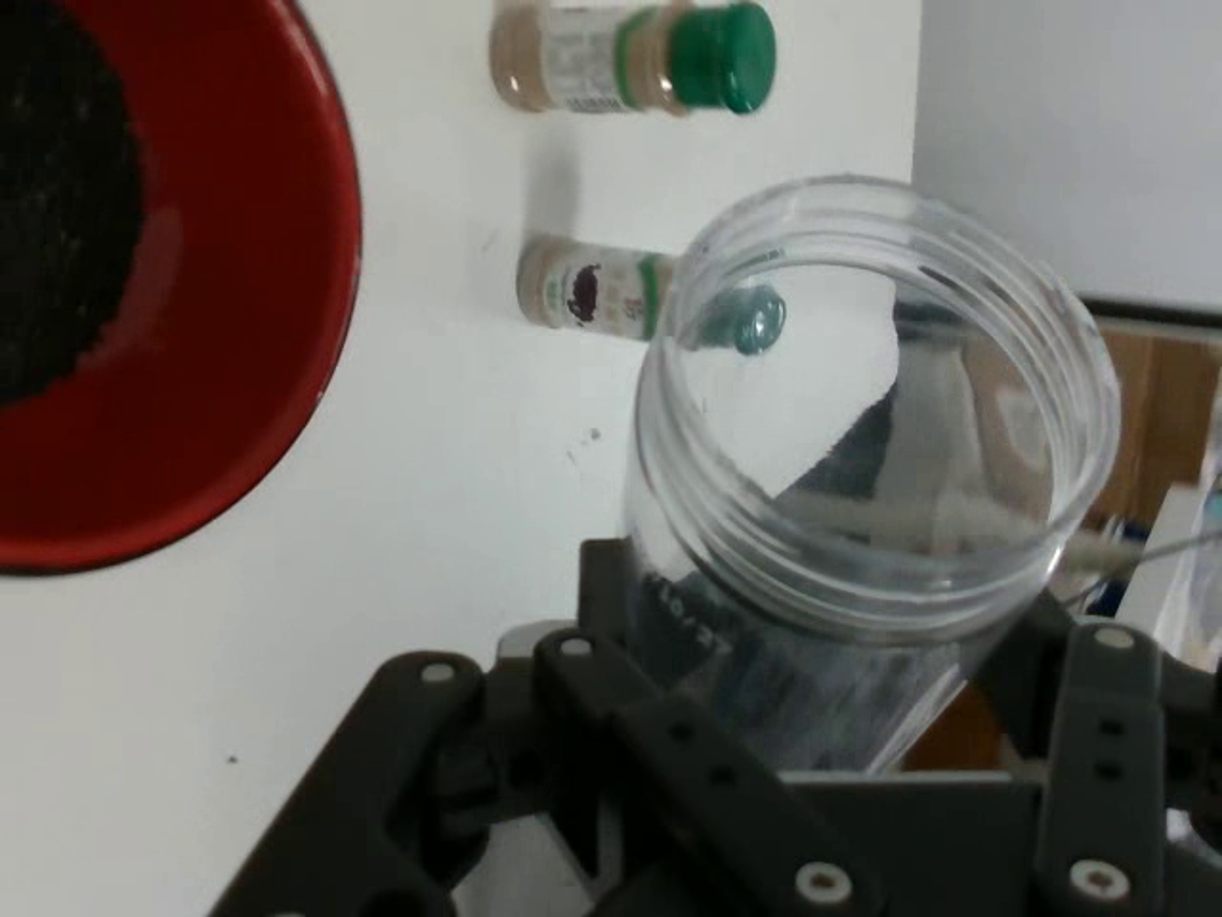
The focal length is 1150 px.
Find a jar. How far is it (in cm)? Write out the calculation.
Pixel: (673, 58)
Edge pixels: (489, 58), (774, 58)
Span in the image = 774 − 489 = 285 px
True span ≈ 10.6 cm
Distance = focal length × true span ÷ span in the image = 1150 × 10.6 ÷ 285 = 42.8 cm
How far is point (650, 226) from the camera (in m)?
0.541
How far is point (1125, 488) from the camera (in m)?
1.299
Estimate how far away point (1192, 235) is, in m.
0.920
